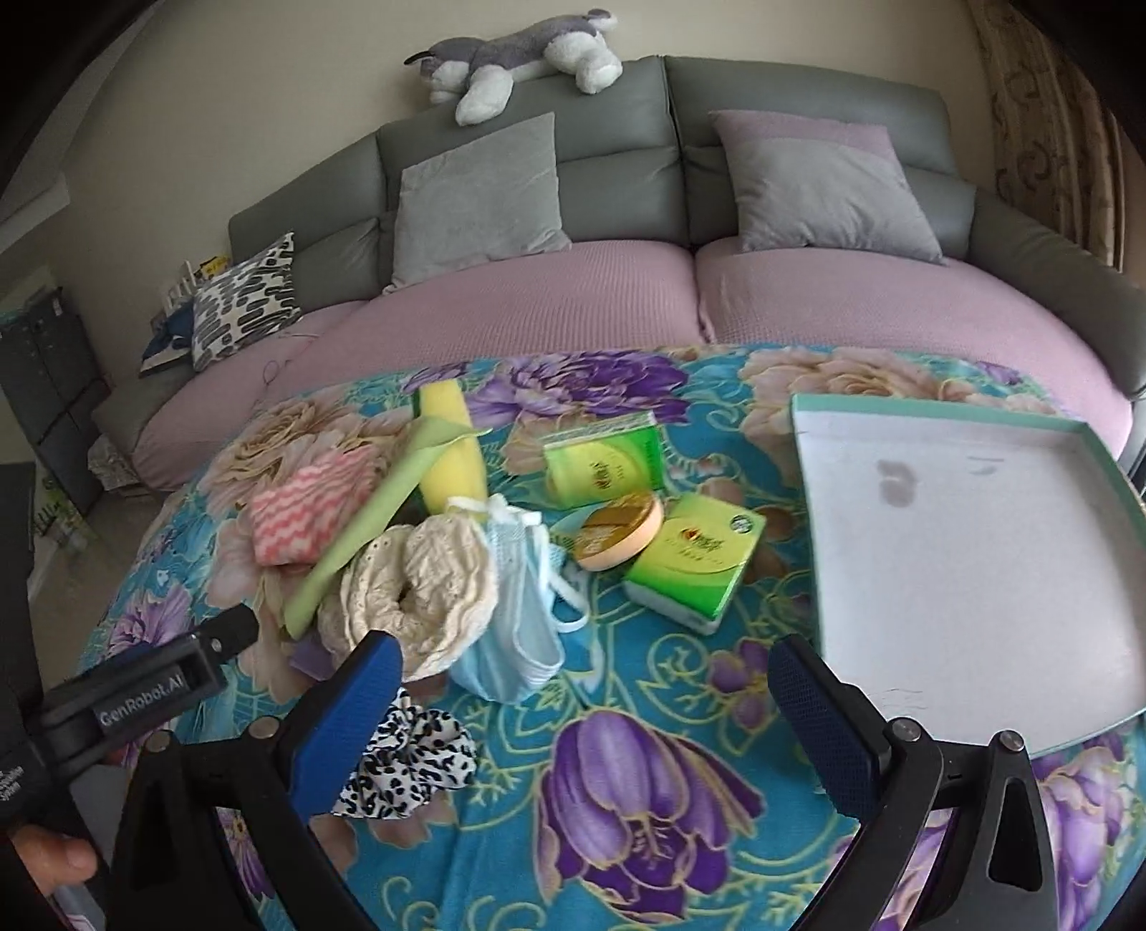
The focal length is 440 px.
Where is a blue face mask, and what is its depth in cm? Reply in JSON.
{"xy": [519, 651], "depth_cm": 16.2}
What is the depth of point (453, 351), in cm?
48.6
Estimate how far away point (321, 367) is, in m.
0.573
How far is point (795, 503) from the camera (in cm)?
23.5
